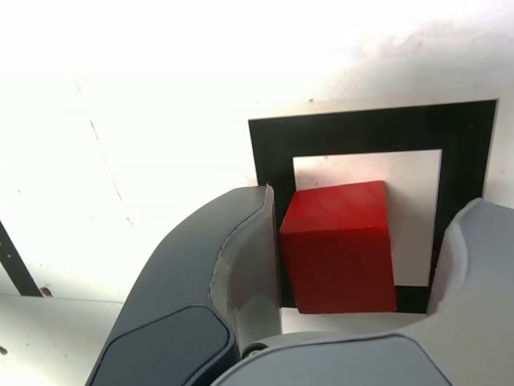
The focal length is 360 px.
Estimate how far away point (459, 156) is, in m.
0.15
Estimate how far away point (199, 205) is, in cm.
18.6
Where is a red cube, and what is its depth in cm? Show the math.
Pixel: (334, 232)
Edges: (285, 256), (389, 245)
Size in pixels = sqrt((389 - 285)^2 + (256 - 245)^2) = 105 px
True size ≈ 3.7 cm
Depth = focal length * true size / size in pixels = 360 * 3.7 / 105 = 12.7 cm
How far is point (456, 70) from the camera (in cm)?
13.2
